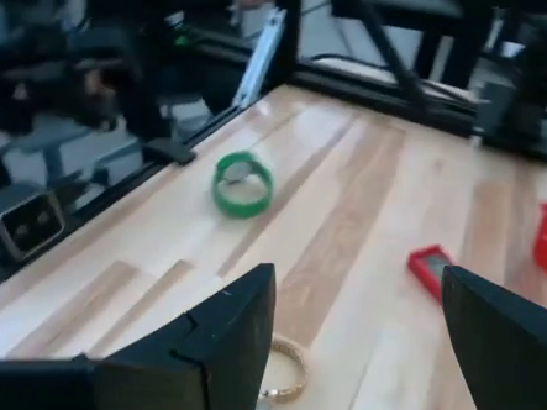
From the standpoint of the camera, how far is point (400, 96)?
0.59 m

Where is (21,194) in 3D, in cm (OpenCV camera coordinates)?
(-19.0, -0.8, 32.9)

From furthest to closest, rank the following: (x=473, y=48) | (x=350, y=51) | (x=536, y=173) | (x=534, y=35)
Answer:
(x=473, y=48), (x=350, y=51), (x=536, y=173), (x=534, y=35)

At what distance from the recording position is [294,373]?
0.901 ft

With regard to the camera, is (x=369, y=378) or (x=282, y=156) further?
(x=282, y=156)

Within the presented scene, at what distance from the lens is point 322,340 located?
0.968ft

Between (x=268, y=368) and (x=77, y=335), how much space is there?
0.446 feet

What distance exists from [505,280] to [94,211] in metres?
0.38

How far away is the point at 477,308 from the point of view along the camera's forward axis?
80 millimetres

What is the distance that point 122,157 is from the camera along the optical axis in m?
0.46

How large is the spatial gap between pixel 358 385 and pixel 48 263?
261 millimetres

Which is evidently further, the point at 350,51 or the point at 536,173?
the point at 350,51

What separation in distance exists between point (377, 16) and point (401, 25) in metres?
0.46

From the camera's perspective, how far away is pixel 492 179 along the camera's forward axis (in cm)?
47.0

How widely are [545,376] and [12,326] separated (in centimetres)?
33.4

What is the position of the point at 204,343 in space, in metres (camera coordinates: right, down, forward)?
(-0.011, 0.022, 0.065)

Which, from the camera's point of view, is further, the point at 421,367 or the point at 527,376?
the point at 421,367

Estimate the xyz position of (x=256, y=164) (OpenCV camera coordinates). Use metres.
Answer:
(-0.016, -0.041, 0.422)

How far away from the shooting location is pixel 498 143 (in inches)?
20.32

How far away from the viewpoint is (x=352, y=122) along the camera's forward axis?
0.56 m

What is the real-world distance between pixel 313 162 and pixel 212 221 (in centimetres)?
15.1

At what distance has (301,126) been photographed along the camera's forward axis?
54.5 centimetres

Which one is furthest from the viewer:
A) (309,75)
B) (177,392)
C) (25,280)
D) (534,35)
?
(309,75)
